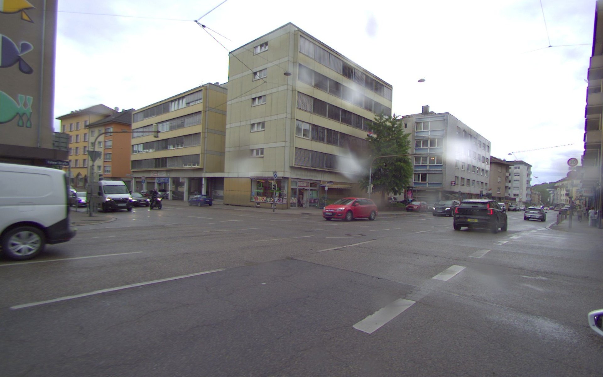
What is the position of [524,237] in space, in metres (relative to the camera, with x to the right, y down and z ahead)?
(8.15, 1.67, 11.42)

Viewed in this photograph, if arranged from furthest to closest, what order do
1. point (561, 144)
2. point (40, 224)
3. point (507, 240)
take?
point (561, 144), point (507, 240), point (40, 224)

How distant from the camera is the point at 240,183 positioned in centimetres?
3833

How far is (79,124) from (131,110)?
28.1 metres

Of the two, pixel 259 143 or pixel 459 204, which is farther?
pixel 259 143

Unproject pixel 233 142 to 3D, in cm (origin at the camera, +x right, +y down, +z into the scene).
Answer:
(-897, -594, 3940)

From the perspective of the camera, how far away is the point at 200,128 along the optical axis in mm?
44073

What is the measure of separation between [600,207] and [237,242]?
85.4ft

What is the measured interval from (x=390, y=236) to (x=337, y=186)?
100 ft

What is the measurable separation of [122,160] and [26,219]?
74190 millimetres

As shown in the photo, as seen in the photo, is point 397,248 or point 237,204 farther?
point 237,204

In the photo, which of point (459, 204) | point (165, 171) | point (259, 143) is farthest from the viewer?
point (165, 171)

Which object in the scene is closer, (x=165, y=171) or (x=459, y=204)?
(x=459, y=204)

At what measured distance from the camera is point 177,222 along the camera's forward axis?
13.6 metres

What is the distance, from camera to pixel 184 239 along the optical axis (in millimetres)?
8760

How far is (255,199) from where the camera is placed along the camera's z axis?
36.4 metres

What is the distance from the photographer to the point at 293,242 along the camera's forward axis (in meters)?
8.83

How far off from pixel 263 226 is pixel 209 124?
35449mm

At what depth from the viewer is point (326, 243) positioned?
861 centimetres

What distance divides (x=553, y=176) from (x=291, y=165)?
22915 millimetres

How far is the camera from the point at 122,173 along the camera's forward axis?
231ft

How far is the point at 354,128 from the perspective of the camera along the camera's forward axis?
4295 centimetres

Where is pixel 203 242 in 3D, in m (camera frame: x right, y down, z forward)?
(-2.68, 1.34, 8.30)
